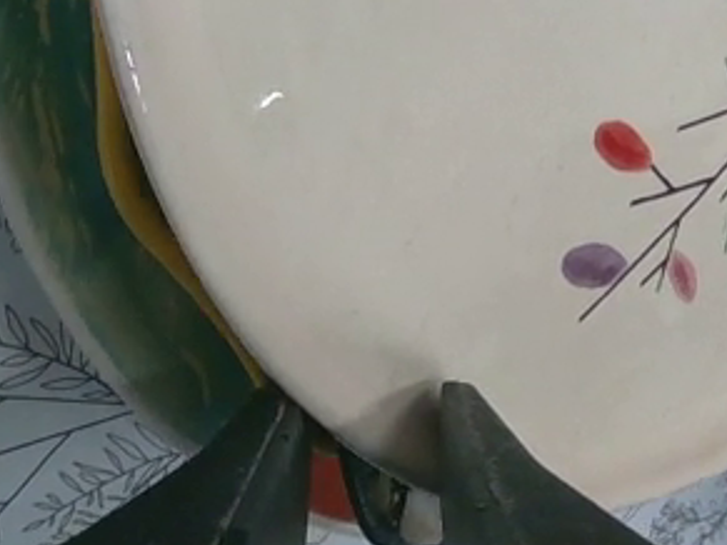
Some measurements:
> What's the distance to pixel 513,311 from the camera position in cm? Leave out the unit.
15.2
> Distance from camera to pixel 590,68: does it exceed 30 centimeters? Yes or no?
no
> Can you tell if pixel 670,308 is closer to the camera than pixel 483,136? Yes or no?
no
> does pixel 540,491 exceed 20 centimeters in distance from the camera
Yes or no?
no
